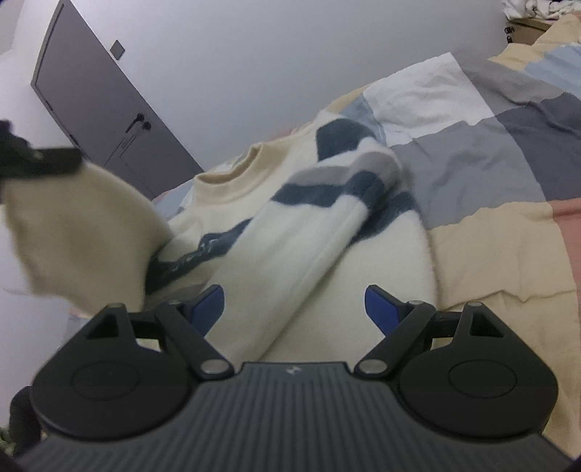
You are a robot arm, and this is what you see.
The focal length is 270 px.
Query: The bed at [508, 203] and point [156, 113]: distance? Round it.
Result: 148 centimeters
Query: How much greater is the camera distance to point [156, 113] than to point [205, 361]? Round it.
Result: 115 centimeters
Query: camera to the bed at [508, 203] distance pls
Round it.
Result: 21 centimeters
